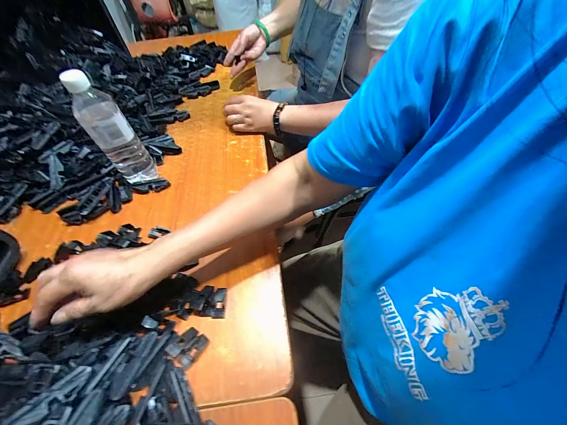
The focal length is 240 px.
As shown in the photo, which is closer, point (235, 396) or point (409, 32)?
point (409, 32)

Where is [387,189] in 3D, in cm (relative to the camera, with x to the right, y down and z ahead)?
(10.3, -2.2, 24.1)

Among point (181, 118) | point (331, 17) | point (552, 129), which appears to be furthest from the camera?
point (181, 118)

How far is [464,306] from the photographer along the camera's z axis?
0.559 feet

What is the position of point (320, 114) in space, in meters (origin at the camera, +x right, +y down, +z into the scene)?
(0.079, -0.211, 0.523)

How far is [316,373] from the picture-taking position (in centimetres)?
77.1

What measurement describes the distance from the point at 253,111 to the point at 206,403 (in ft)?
1.755

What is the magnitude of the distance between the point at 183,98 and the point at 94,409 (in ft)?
2.313

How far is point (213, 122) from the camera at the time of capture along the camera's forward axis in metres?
0.641

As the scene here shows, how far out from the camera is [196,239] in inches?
11.78

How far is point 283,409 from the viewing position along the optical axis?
0.284 meters

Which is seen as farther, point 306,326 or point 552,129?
point 306,326

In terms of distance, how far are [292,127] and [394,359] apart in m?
0.466

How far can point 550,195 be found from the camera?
0.141 metres

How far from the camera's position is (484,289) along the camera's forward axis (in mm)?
160

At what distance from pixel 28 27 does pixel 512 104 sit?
1132mm

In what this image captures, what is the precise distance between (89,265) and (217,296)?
0.164 m

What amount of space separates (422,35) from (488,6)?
0.125ft

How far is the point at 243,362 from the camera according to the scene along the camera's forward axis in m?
0.312

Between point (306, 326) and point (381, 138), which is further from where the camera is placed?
point (306, 326)

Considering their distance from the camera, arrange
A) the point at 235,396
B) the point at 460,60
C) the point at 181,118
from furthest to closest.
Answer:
the point at 181,118, the point at 235,396, the point at 460,60

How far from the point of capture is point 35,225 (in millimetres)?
474

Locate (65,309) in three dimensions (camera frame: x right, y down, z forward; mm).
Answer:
(-244, 109, 271)
